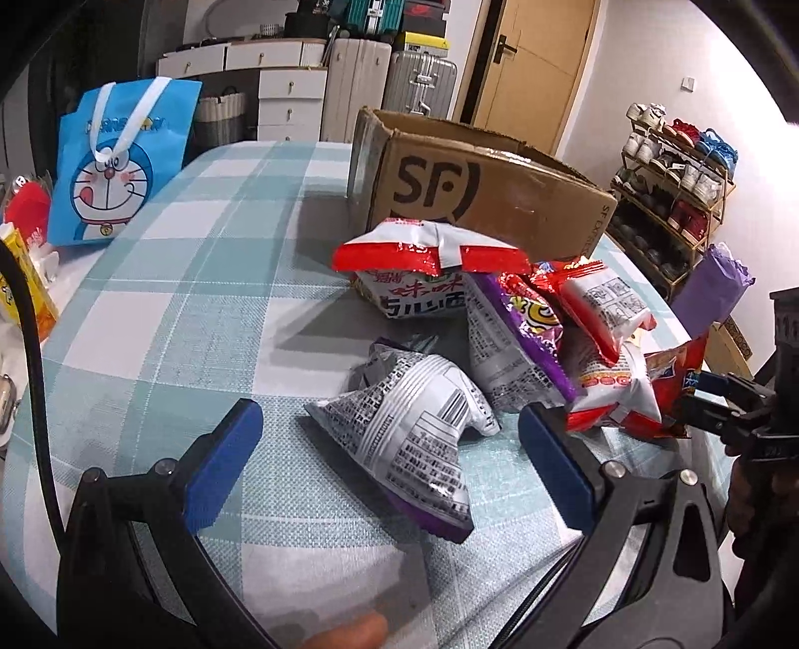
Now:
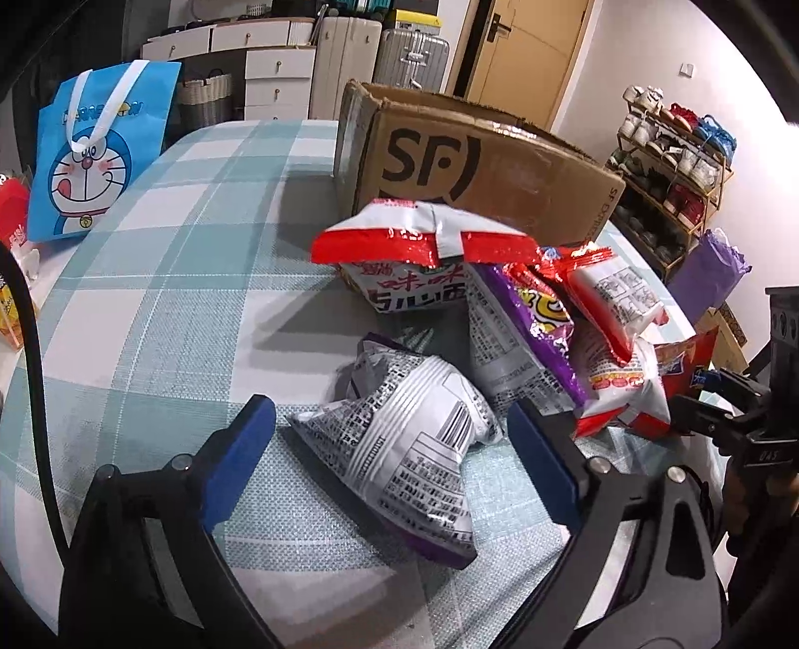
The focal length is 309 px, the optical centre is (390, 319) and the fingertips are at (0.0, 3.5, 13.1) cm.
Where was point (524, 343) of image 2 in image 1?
[515, 342]
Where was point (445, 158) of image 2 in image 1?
[448, 181]
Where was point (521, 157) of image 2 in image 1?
[517, 180]
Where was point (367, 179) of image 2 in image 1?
[380, 201]
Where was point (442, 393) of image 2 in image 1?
[442, 381]
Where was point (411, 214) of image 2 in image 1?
[417, 231]
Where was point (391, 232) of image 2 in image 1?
[400, 246]
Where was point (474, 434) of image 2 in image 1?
[470, 417]
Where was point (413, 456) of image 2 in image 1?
[417, 431]
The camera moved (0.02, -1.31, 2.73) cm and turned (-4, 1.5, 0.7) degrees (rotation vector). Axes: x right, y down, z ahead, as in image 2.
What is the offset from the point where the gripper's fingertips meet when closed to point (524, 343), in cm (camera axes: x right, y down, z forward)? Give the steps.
Match in image 1: (515, 342)
Lens distortion: small
With the camera's turn undone = (515, 342) rotated by (4, -1.5, -0.7) degrees = (506, 319)
Shift in y = 319 - 343 = -24 px
Pixels from centre = 319 - 319 = 0 px
Depth = (focal length * move down - pixels from centre * move ahead) / shift = (309 * (-1.31) - 0 * 2.73) / (-24) = (-404.79 - 0) / (-24) = -404.79 / (-24) = 16.9 cm
Right of the camera ≈ 7.8 cm
Down from the camera ≈ 1.4 cm
From the fingertips = (right, down, depth) - fingertips = (7.8, 1.4, 16.9) - (0.0, 3.5, 13.1) = (7.8, -2.1, 3.8) cm
Between the fingers? no
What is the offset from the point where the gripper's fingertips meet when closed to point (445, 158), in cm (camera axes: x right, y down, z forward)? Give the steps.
Match in image 1: (448, 181)
Lens distortion: too large to triangulate
Depth by eye ≈ 21.7 cm
Right of the camera ≈ 4.3 cm
Down from the camera ≈ -12.8 cm
From the fingertips = (right, down, depth) - fingertips = (4.3, -12.8, 21.7) - (0.0, 3.5, 13.1) = (4.3, -16.3, 8.6) cm
Between the fingers? no
